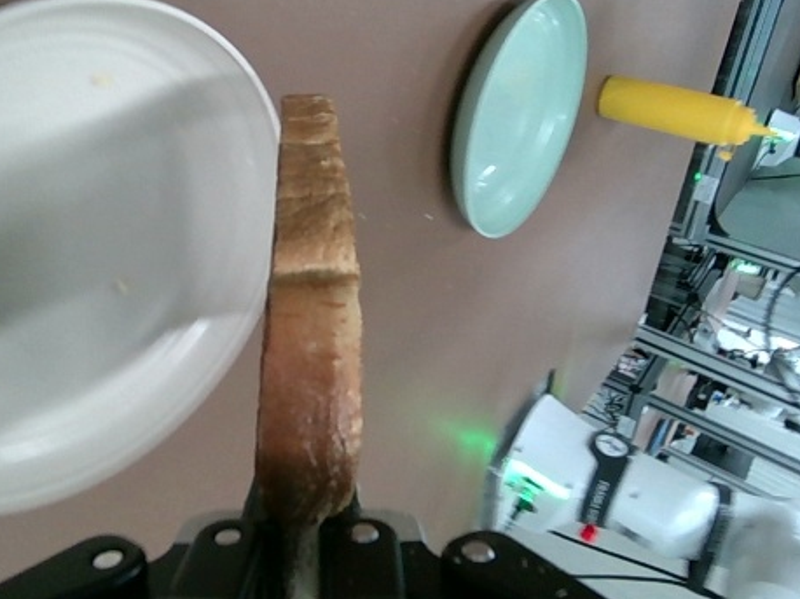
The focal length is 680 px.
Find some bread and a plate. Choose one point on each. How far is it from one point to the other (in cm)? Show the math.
Bread: pixel (308, 357), depth ≈ 12.4 cm
Plate: pixel (13, 255), depth ≈ 24.9 cm
Difference in the image plane ≈ 11.8 cm
Depth difference = 24.9 - 12.4 = 12.5 cm
Straight-line distance = √(difference in the image plane² + depth difference²) = √(11.8² + 12.5²) = 17.2 cm
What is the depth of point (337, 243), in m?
0.146
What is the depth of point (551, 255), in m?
0.816
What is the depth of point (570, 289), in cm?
94.4
